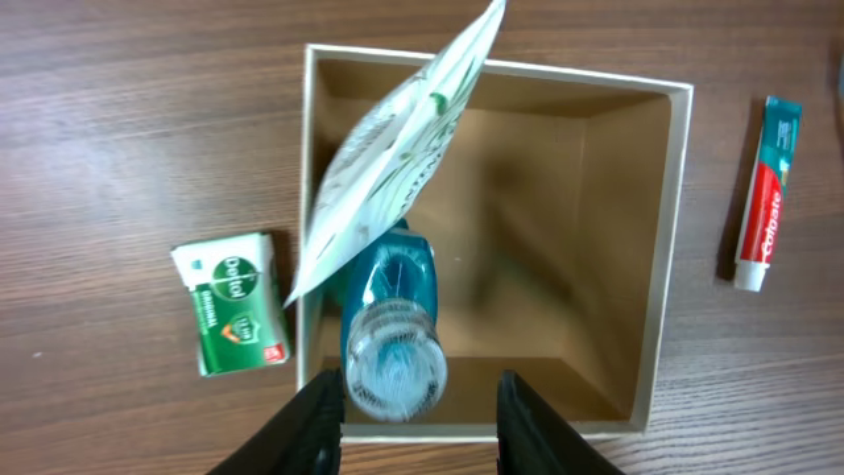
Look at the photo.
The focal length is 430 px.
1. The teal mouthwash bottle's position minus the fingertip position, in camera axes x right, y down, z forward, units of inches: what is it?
(-0.3, 0.1, 1.3)
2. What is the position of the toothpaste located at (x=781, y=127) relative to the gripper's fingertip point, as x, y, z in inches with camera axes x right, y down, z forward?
(10.4, -4.6, 8.5)
